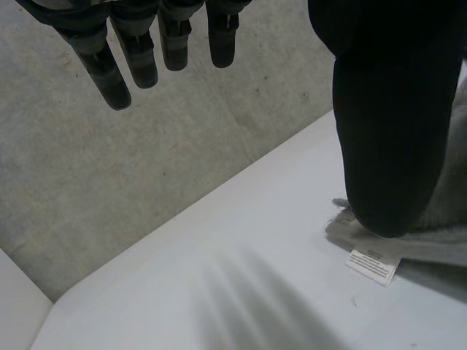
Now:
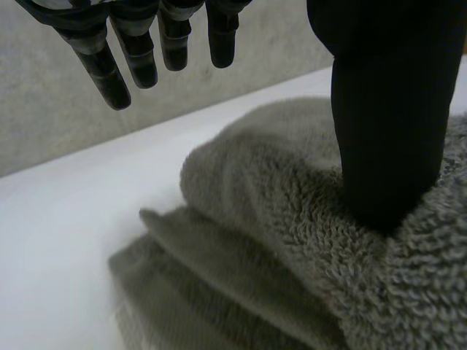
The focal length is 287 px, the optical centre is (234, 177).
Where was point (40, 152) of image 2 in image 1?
[196, 190]
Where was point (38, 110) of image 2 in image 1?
[191, 159]
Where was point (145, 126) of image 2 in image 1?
[265, 152]
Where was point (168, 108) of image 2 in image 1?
[280, 133]
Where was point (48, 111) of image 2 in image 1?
[197, 158]
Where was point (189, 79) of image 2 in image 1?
[291, 105]
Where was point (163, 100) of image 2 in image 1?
[275, 128]
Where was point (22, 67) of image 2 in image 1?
[177, 131]
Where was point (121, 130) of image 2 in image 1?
[248, 160]
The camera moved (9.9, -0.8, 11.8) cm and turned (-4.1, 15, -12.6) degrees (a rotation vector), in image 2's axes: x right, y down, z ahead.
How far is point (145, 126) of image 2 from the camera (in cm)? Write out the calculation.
Match in image 1: (265, 152)
Lens distortion: small
Corrected for the turn = (265, 152) rotated by (4.1, -15, 12.6) degrees = (197, 130)
Shift in x = 197 - 145 = 52 px
Pixels from centre = 197 - 234 = -37 px
Depth = (focal length × move right - pixels from centre × move ahead) / shift = (287 × 9.9 - (-37) × 11.8) / 52 = (2841.3 - (-436.6)) / 52 = 3277.9 / 52 = 63.0 cm
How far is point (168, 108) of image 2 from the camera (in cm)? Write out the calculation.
Match in image 1: (280, 133)
Lens distortion: small
Corrected for the turn = (280, 133) rotated by (4.1, -15, 12.6) degrees = (216, 115)
Shift in x = 216 - 168 = 48 px
Pixels from centre = 216 - 234 = -18 px
Depth = (focal length × move right - pixels from centre × move ahead) / shift = (287 × 9.9 - (-18) × 11.8) / 48 = (2841.3 - (-212.4)) / 48 = 3053.7 / 48 = 63.6 cm
